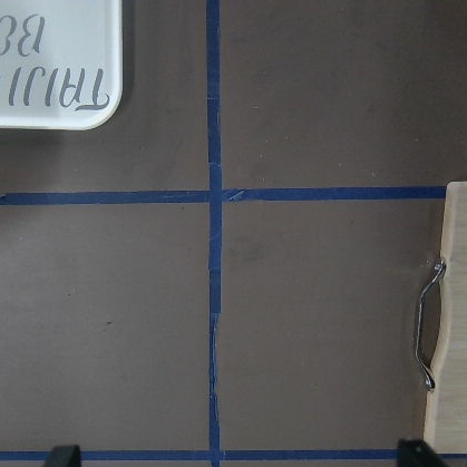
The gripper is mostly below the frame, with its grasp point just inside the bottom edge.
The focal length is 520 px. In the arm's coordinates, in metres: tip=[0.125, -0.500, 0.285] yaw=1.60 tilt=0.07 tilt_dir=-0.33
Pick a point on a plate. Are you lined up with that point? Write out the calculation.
Plate: pixel (6, 64)
Spot straight below the gripper: (220, 283)
Error right in the image: about -0.168 m
Error up in the image: about 0.181 m
Image right, in the arm's axes = (cos(yaw), sin(yaw)) = (cos(1.60), sin(1.60)) = (-0.029, 1.000)
Image up, in the arm's axes = (-sin(yaw), cos(yaw)) = (-1.000, -0.029)
Move = error right * image right + error up * image up = -0.168 * (-0.029, 1.000) + 0.181 * (-1.000, -0.029) = (-0.176, -0.173) m
Goal = tip + move = (0.125, -0.500) + (-0.176, -0.173) = (-0.051, -0.673) m
Length of the move = sqrt((-0.176)^2 + (-0.173)^2) = 0.247 m
Lined up (within 0.02 m)? 0.247 >= 0.02, so no
